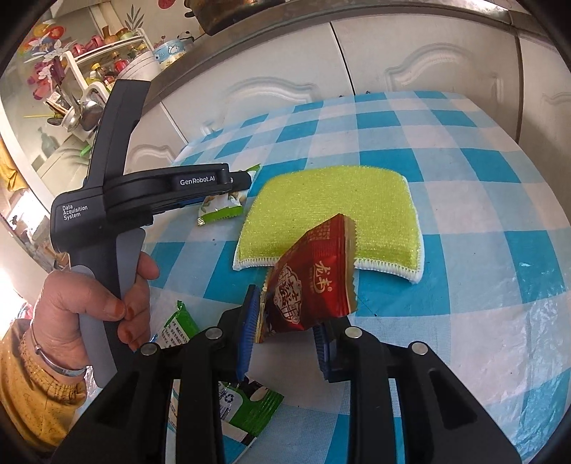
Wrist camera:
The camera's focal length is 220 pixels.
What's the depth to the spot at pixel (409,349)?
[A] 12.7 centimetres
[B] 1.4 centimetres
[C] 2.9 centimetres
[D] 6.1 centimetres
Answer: D
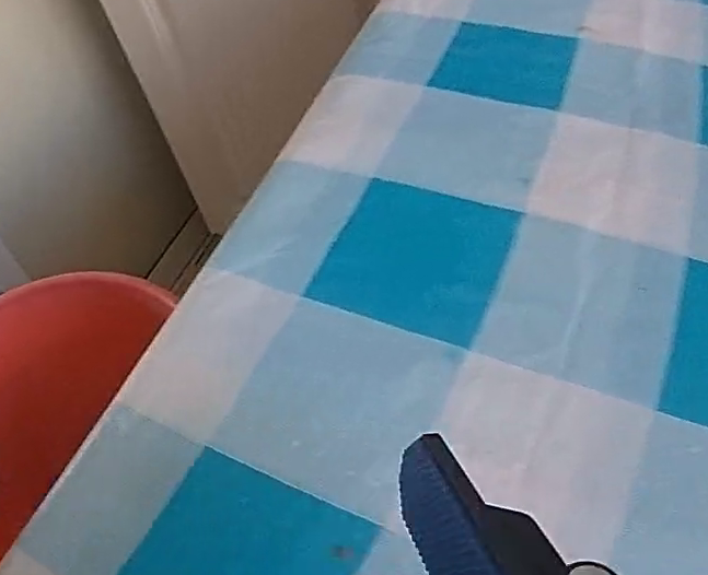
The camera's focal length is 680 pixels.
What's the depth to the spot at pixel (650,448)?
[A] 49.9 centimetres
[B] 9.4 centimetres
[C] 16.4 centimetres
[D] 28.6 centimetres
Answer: C
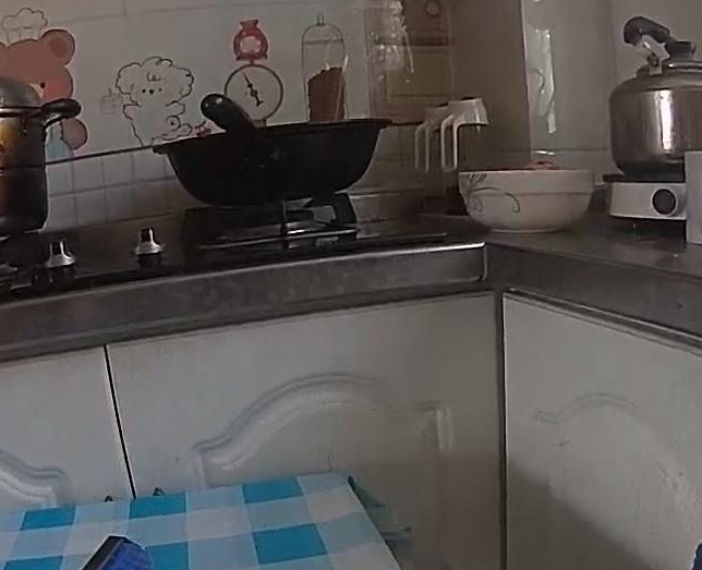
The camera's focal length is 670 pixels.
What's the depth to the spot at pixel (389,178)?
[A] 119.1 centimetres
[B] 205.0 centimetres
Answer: A
